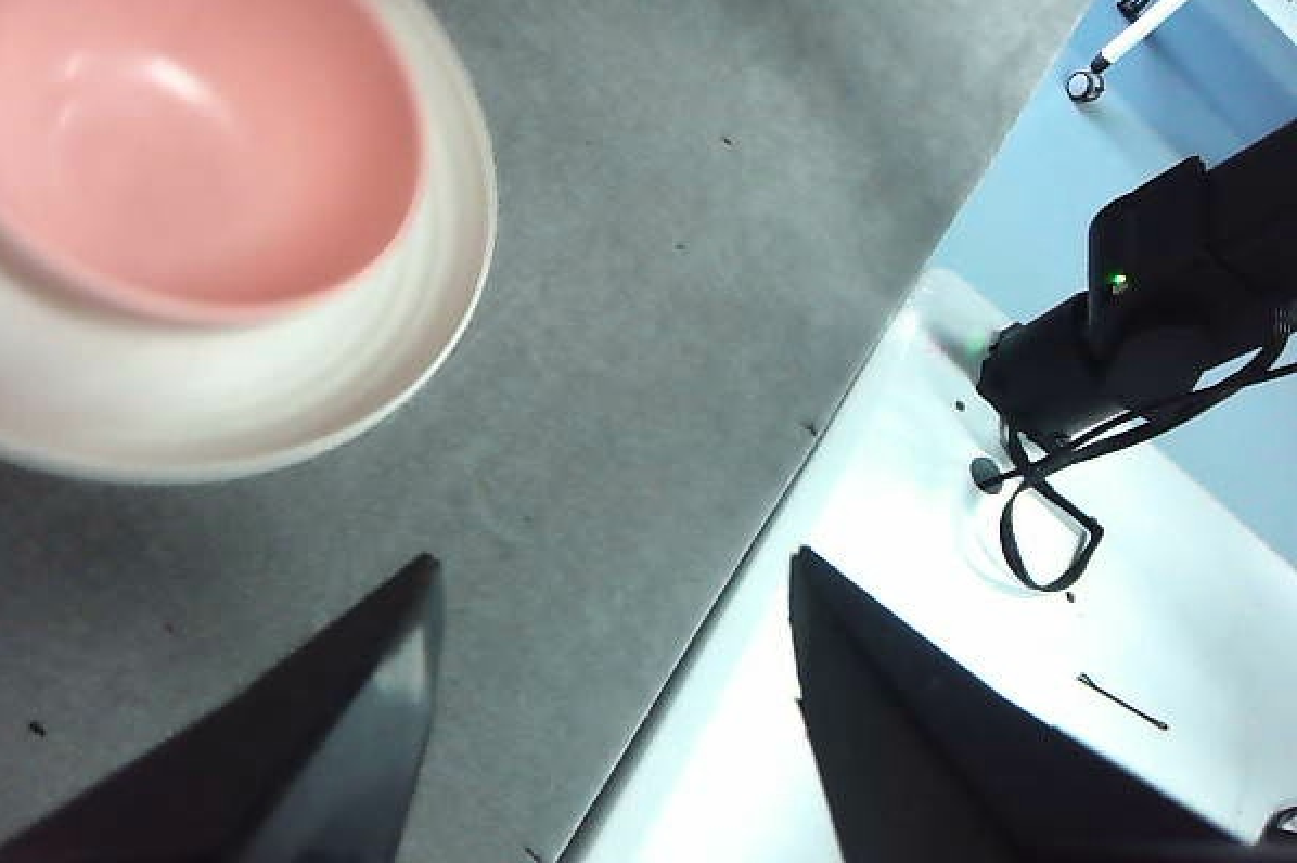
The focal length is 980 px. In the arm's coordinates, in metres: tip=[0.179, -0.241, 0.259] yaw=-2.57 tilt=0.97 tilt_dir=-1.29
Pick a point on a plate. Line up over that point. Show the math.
Plate: pixel (376, 376)
Going straight down, the gripper lands at: (333, 810)
Offset right in the image ≈ -0.017 m (measured in the arm's xy plane; from this camera angle, the point appears right of the landing spot)
Offset up in the image ≈ 0.107 m
Image right, in the arm's axes = (cos(yaw), sin(yaw)) = (cos(-2.57), sin(-2.57)) = (-0.841, -0.541)
Image up, in the arm's axes = (-sin(yaw), cos(yaw)) = (0.541, -0.841)
Move = offset right * image right + offset up * image up = -0.017 * (-0.841, -0.541) + 0.107 * (0.541, -0.841) = (0.072, -0.081) m
Goal = tip + move = (0.179, -0.241) + (0.072, -0.081) = (0.251, -0.322) m
Length of the move = sqrt(0.072^2 + (-0.081)^2) = 0.108 m
Lined up to begin with (within 0.02 m)? 0.108 >= 0.02, so no
